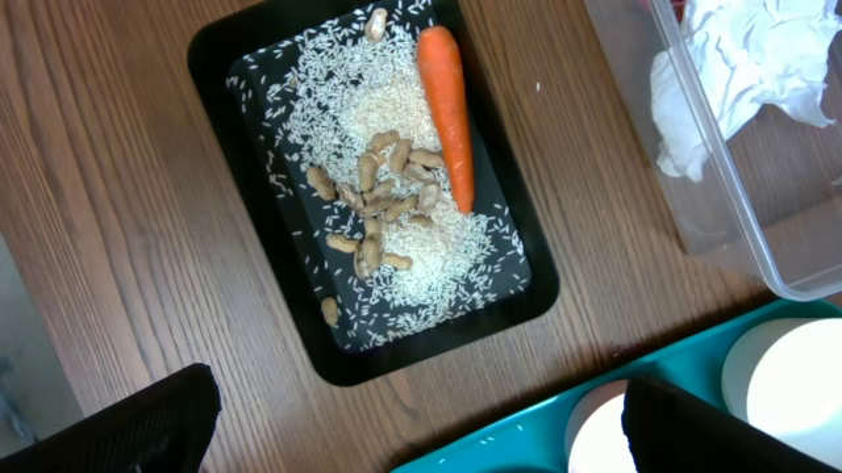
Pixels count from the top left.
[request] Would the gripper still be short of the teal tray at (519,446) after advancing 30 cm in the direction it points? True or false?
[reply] false
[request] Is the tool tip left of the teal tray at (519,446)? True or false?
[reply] true
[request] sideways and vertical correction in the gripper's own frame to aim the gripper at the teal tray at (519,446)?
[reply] right 7.9 cm, then down 23.4 cm
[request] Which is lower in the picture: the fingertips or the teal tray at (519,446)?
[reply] the teal tray at (519,446)
